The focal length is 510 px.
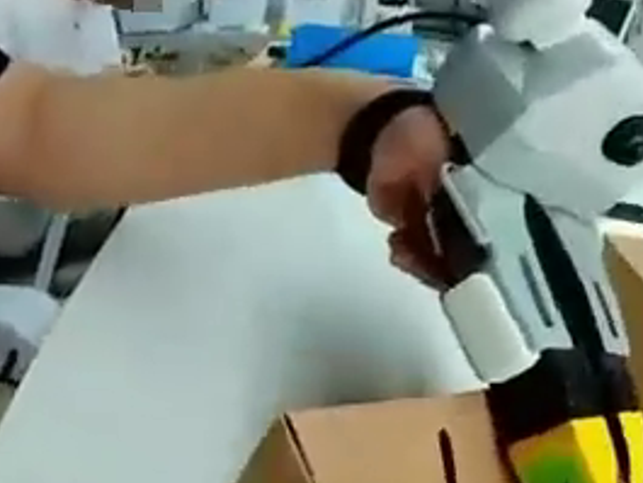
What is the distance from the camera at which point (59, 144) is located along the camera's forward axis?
286mm

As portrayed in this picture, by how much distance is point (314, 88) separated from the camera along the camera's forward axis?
255 millimetres

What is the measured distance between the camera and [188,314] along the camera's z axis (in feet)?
0.985

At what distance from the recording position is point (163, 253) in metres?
0.357

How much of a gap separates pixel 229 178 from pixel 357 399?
0.141 metres

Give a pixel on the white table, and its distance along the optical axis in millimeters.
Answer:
[132, 408], 231 millimeters

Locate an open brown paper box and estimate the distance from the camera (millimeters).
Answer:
(396, 481), 126 millimeters

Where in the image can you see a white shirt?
(35, 13)

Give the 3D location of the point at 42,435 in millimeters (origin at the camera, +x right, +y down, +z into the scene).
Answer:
(-137, 87, 209)

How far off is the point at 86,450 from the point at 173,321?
0.331 feet

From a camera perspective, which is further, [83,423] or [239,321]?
[239,321]

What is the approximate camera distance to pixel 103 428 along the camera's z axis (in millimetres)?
218

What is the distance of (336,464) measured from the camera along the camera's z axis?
12.6 cm

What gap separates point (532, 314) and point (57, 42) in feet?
2.672

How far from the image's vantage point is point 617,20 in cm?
50.2

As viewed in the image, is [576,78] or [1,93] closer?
[576,78]

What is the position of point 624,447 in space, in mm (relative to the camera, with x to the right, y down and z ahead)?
(101, 63, 138)

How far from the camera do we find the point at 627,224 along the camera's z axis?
488 mm

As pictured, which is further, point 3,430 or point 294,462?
point 3,430
